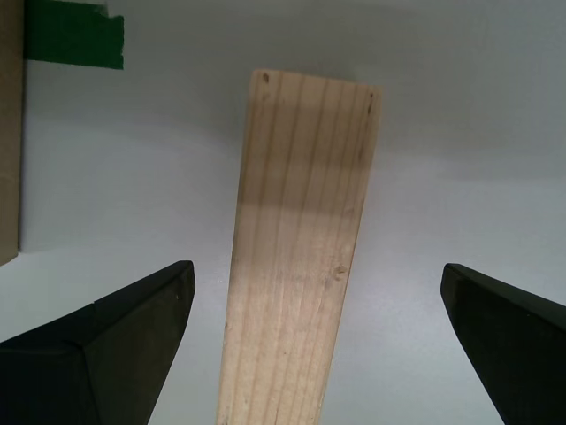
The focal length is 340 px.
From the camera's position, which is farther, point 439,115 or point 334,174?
point 439,115

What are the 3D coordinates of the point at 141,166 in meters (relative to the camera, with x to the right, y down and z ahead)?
(-0.069, -0.022, 0.161)

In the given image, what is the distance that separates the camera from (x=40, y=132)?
0.161 metres

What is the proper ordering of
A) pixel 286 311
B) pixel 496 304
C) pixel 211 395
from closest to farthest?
pixel 496 304
pixel 286 311
pixel 211 395

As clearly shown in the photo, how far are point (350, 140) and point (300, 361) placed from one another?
7.2cm

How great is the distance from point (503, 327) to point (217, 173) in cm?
12.2

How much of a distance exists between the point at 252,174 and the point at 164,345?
0.168ft

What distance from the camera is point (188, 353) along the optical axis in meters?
0.189

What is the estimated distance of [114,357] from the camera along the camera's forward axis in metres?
0.067

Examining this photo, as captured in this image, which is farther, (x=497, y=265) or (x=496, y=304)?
(x=497, y=265)

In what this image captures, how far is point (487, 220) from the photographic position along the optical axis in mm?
151

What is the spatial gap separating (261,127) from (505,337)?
0.081 metres

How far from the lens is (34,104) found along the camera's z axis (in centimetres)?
15.8

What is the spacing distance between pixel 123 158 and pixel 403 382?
0.179 m

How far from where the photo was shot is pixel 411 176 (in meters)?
0.149

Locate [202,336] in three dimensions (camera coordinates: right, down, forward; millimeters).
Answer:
(-46, 66, 185)

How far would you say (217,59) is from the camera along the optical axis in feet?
0.471

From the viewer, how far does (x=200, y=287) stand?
0.579 ft

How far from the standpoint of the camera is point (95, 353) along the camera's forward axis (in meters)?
0.061

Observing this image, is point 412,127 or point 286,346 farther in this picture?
point 412,127

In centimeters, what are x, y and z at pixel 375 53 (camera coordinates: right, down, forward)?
(3.4, -6.3, 13.6)

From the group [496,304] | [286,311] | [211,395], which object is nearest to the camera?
[496,304]

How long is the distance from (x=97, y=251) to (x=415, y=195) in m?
0.158
